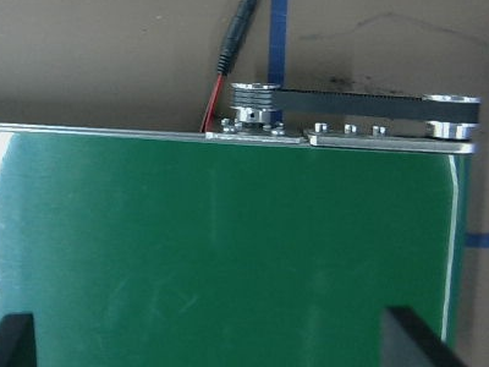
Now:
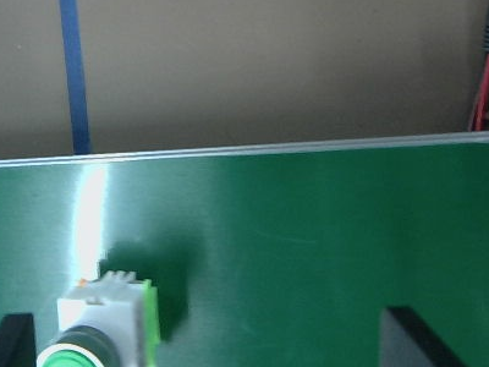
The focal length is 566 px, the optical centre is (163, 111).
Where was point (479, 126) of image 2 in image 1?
[206, 128]
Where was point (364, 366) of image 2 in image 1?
[76, 294]
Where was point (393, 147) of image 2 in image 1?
[110, 136]
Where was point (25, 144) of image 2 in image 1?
out of view
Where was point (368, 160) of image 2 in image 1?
[92, 144]
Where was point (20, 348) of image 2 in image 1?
on the gripper
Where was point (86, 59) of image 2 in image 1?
out of view
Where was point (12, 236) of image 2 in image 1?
out of view
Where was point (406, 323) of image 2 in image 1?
on the gripper
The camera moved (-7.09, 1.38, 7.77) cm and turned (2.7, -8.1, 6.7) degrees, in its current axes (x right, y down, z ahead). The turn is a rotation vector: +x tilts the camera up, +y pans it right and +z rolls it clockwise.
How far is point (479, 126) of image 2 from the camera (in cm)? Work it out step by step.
Match in image 1: (206, 128)
Lens distortion: small
Corrected for the turn = (206, 128) rotated by (-2.7, 8.1, -6.7) degrees = (291, 145)
Disparity in x = 291 - 479 = -188 px
Pixels from centre = 291 - 163 = 128 px
Depth = (focal length × move right - pixels from centre × move ahead) / disparity = (566 × (-7.09) - 128 × 7.77) / (-188) = (-4012.94 - 994.56) / (-188) = -5007.5 / (-188) = 26.6 cm
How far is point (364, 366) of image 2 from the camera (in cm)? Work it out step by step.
Match in image 1: (76, 294)
Lens distortion: small
Corrected for the turn = (76, 294) rotated by (-2.7, 8.1, -6.7) degrees = (179, 326)
Disparity in x = 179 - 364 = -185 px
Pixels from centre = 179 - 163 = 16 px
Depth = (focal length × move right - pixels from centre × move ahead) / disparity = (566 × (-7.09) - 16 × 7.77) / (-185) = (-4012.94 - 124.32) / (-185) = -4137.26 / (-185) = 22.4 cm
